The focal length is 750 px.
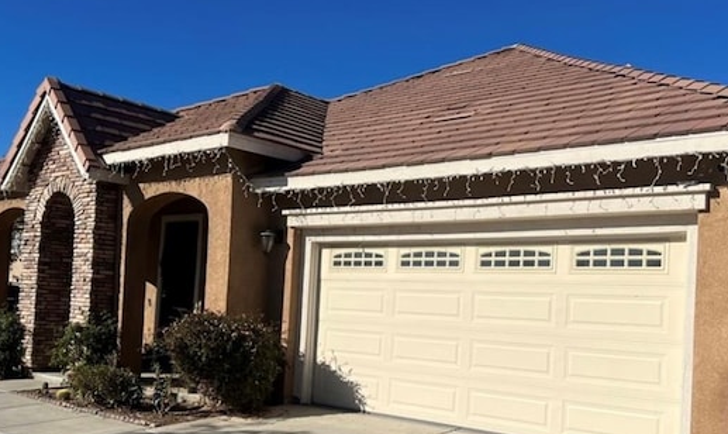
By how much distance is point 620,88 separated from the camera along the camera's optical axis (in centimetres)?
922

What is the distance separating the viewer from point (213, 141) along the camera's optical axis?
411 inches

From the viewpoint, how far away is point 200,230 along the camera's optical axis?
14304mm

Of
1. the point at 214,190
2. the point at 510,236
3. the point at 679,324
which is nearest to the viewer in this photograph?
the point at 679,324

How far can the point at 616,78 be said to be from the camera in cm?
967

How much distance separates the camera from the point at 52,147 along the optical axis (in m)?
13.7

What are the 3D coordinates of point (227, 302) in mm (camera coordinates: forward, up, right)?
(10294, -1169, -1871)

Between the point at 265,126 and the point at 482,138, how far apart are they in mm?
3808

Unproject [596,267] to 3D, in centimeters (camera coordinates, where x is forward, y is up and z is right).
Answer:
(788, -53, 248)

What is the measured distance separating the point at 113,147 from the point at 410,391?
21.3 feet

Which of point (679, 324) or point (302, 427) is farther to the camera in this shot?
point (302, 427)

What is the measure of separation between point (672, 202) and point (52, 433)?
23.4 ft

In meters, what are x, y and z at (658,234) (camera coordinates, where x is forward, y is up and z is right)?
(7.41, -0.18, 2.96)

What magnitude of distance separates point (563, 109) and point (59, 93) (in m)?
8.77

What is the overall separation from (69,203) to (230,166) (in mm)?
4830

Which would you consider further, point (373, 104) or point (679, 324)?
point (373, 104)

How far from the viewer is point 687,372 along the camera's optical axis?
6.96 m

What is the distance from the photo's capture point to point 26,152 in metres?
13.8

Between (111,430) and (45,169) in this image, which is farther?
(45,169)

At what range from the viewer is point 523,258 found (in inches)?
335

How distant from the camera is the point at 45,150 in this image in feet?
45.4

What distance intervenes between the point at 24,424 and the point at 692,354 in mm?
7500

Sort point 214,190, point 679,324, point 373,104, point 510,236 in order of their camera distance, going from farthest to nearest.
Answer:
point 373,104 > point 214,190 > point 510,236 > point 679,324
